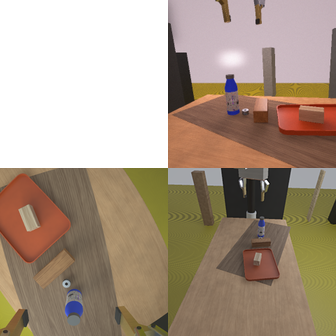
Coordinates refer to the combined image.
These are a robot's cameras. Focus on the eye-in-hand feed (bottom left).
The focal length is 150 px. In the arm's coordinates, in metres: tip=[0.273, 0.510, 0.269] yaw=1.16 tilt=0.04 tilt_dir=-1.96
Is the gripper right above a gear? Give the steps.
Gear: at (66, 284)
Spot straight below the gripper: (74, 262)
Gap right in the picture ≈ -0.025 m
Gap up in the picture ≈ -0.066 m
Picture right, in the arm's axes = (cos(yaw), sin(yaw)) = (cos(1.16), sin(1.16)) = (0.399, 0.917)
Picture up, in the arm's axes = (-sin(yaw), cos(yaw)) = (-0.917, 0.399)
Move = gap right × picture right + gap up × picture up = -0.025 × (0.399, 0.917) + (-0.066) × (-0.917, 0.399) = (0.051, -0.049) m
Target = tip + move = (0.273, 0.510) + (0.051, -0.049) = (0.324, 0.461) m
Length of the move = √(0.051² + (-0.049)²) = 0.071 m
Lined up (within 0.02 m)? 0.071 ≥ 0.02, so no
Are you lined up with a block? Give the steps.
Block: at (54, 268)
Spot straight below the gripper: (74, 262)
Gap right in the picture ≈ -0.055 m
Gap up in the picture ≈ -0.007 m
Picture right, in the arm's axes = (cos(yaw), sin(yaw)) = (cos(1.16), sin(1.16)) = (0.399, 0.917)
Picture up, in the arm's axes = (-sin(yaw), cos(yaw)) = (-0.917, 0.399)
Move = gap right × picture right + gap up × picture up = -0.055 × (0.399, 0.917) + (-0.007) × (-0.917, 0.399) = (-0.016, -0.053) m
Target = tip + move = (0.273, 0.510) + (-0.016, -0.053) = (0.257, 0.457) m
Length of the move = √((-0.016)² + (-0.053)²) = 0.055 m
Lined up (within 0.02 m)? 0.055 ≥ 0.02, so no
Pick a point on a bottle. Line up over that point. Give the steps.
Bottle: at (73, 307)
Spot straight below the gripper: (74, 262)
Gap right in the picture ≈ -0.001 m
Gap up in the picture ≈ -0.088 m
Picture right, in the arm's axes = (cos(yaw), sin(yaw)) = (cos(1.16), sin(1.16)) = (0.399, 0.917)
Picture up, in the arm's axes = (-sin(yaw), cos(yaw)) = (-0.917, 0.399)
Move = gap right × picture right + gap up × picture up = -0.001 × (0.399, 0.917) + (-0.088) × (-0.917, 0.399) = (0.080, -0.036) m
Target = tip + move = (0.273, 0.510) + (0.080, -0.036) = (0.353, 0.474) m
Length of the move = √(0.080² + (-0.036)²) = 0.088 m
Already lined up (within 0.02 m)? 0.088 ≥ 0.02, so no
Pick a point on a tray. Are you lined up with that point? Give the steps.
Tray: at (13, 223)
Spot straight below the gripper: (74, 262)
Gap right in the picture ≈ -0.184 m
Gap up in the picture ≈ 0.127 m
Picture right, in the arm's axes = (cos(yaw), sin(yaw)) = (cos(1.16), sin(1.16)) = (0.399, 0.917)
Picture up, in the arm's axes = (-sin(yaw), cos(yaw)) = (-0.917, 0.399)
Move = gap right × picture right + gap up × picture up = -0.184 × (0.399, 0.917) + 0.127 × (-0.917, 0.399) = (-0.190, -0.118) m
Target = tip + move = (0.273, 0.510) + (-0.190, -0.118) = (0.083, 0.392) m
Length of the move = √((-0.190)² + (-0.118)²) = 0.224 m
Lined up (within 0.02 m)? 0.224 ≥ 0.02, so no
